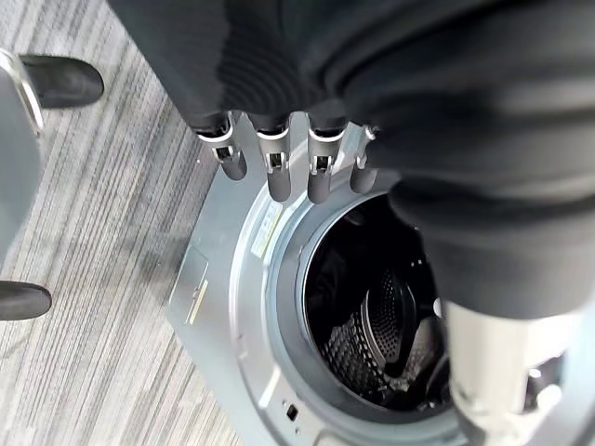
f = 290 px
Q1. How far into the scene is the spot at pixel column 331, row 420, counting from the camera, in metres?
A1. 0.319 metres

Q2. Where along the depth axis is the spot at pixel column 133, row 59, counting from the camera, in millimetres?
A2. 423 millimetres

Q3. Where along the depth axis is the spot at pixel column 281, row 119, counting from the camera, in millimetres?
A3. 120 millimetres

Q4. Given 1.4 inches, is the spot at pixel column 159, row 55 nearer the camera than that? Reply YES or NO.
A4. NO

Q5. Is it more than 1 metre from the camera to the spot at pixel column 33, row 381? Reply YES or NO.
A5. NO

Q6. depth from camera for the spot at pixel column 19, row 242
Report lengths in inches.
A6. 16.5 inches

